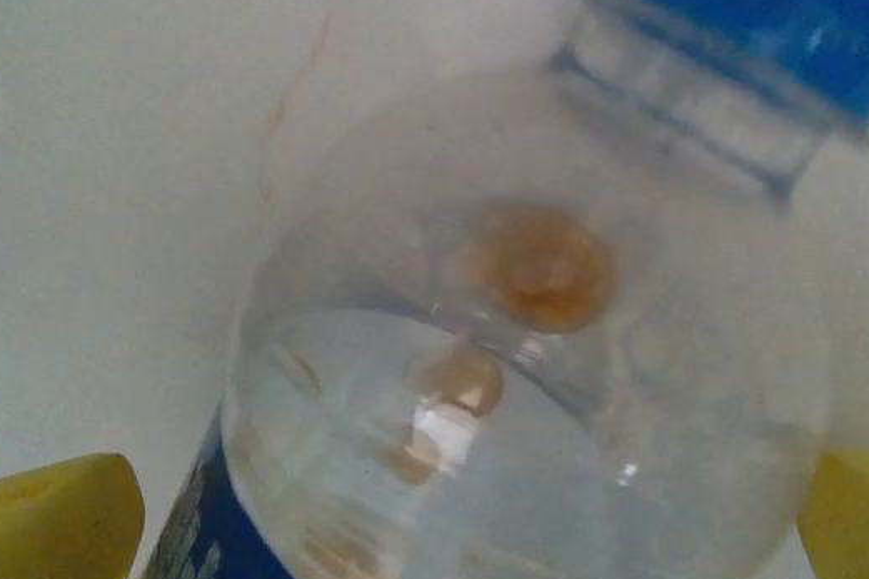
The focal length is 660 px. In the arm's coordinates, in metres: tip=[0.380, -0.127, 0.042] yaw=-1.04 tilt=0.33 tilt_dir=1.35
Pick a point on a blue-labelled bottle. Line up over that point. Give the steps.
Blue-labelled bottle: pixel (457, 292)
Spot straight below the gripper: (497, 415)
Offset right in the image ≈ -0.004 m
Offset up in the image ≈ 0.024 m
Image right, in the arm's axes = (cos(yaw), sin(yaw)) = (cos(-1.04), sin(-1.04)) = (0.506, -0.862)
Image up, in the arm's axes = (-sin(yaw), cos(yaw)) = (0.862, 0.506)
Move = offset right × image right + offset up × image up = -0.004 × (0.506, -0.862) + 0.024 × (0.862, 0.506) = (0.019, 0.016) m
Goal = tip + move = (0.380, -0.127) + (0.019, 0.016) = (0.399, -0.111) m
Distance to move = √(0.019² + 0.016²) = 0.025 m
Lined up before the move (within 0.02 m)? 0.025 ≥ 0.02, so no
